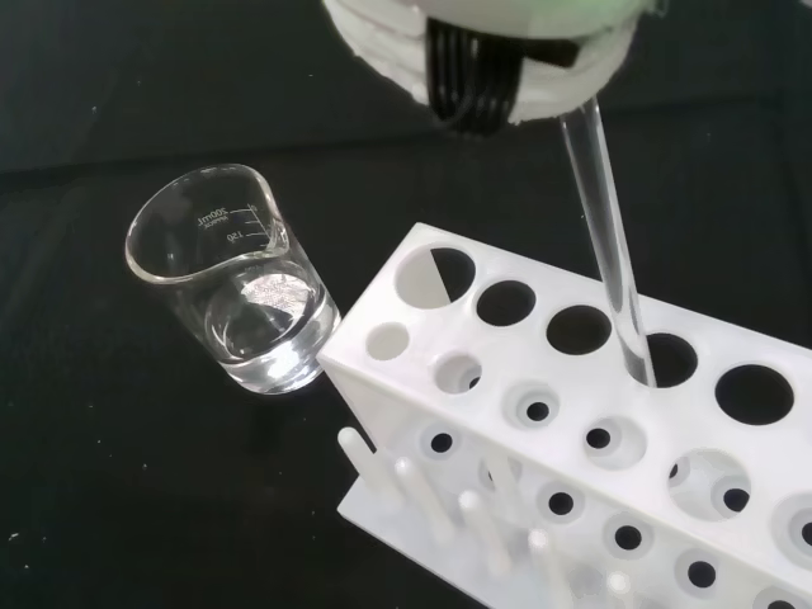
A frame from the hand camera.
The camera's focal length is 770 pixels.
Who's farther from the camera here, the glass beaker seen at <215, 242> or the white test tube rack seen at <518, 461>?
glass beaker
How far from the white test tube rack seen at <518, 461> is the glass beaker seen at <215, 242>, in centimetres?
18.1
